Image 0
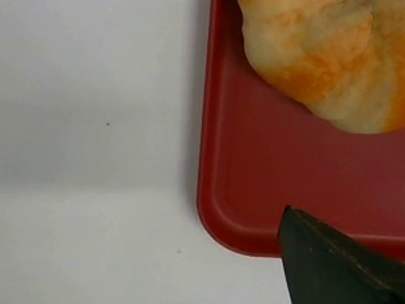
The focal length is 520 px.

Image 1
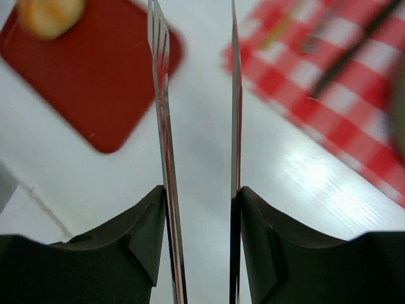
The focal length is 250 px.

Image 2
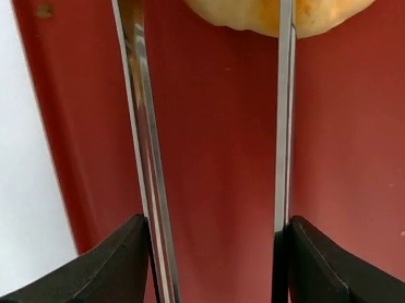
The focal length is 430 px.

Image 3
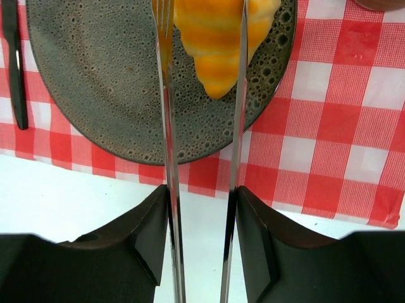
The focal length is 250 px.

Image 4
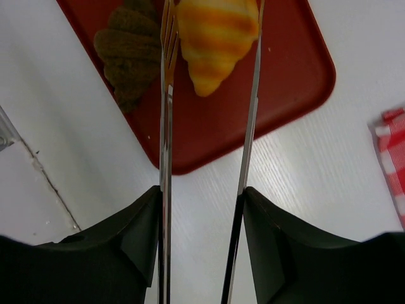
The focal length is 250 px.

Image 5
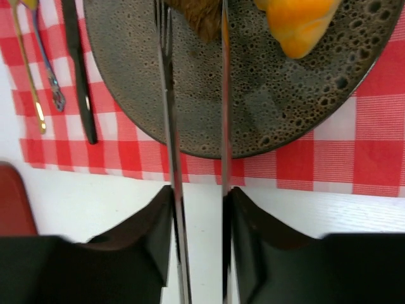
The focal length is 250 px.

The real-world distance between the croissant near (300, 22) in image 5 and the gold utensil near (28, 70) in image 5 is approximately 13in.
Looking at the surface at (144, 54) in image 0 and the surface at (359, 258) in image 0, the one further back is the surface at (144, 54) in image 0.
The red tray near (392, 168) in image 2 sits 9in from the camera.
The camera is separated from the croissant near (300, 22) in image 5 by 6in.
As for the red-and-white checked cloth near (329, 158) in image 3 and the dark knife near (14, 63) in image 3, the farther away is the dark knife.
